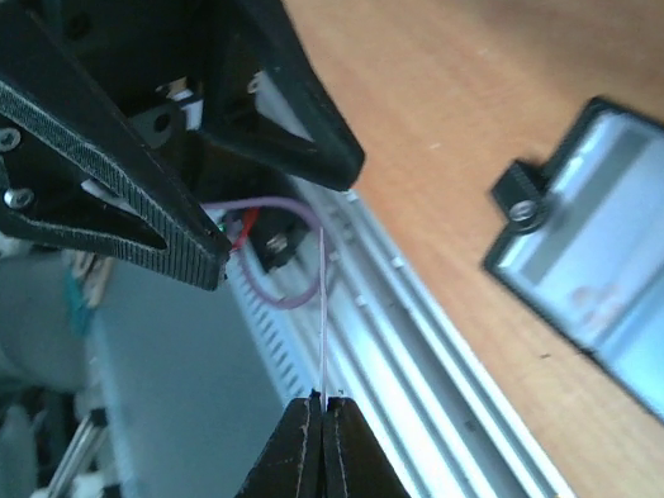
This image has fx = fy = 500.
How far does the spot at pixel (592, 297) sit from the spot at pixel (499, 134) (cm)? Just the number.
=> 10.3
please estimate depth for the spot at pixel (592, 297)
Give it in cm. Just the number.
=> 23.1
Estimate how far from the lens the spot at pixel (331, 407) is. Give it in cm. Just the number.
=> 8.8
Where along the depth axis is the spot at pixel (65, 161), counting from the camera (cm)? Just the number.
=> 13.9
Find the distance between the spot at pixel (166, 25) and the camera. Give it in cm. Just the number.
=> 15.9
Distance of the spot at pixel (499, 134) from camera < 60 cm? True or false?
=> True.
